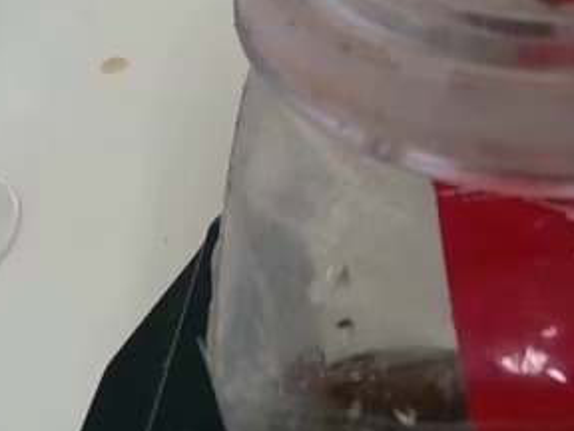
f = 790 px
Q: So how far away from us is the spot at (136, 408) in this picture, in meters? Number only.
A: 0.067
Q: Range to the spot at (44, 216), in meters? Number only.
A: 0.271
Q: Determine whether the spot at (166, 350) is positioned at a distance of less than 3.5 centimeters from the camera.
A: No.
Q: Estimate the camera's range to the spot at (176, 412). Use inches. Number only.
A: 2.6
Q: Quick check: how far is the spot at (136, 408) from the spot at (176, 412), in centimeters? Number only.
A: 0.3
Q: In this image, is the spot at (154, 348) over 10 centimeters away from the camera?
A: No.
